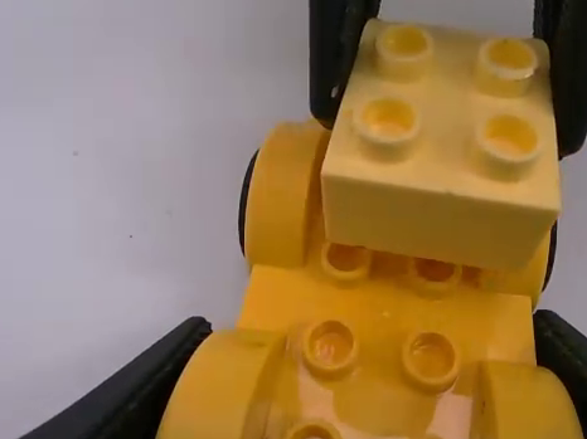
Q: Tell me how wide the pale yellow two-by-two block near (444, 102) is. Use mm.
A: about 32 mm
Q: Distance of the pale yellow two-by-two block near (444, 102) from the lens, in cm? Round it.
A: about 8 cm
